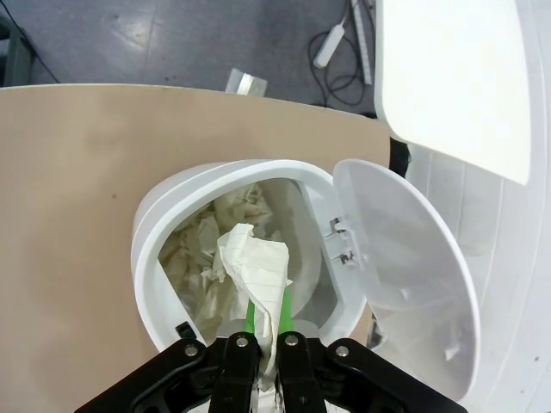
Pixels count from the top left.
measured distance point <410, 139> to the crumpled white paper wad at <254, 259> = 33.8cm
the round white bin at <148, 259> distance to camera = 13.2cm
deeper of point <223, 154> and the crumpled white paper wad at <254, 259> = Point <223, 154>
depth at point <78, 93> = 21.2cm
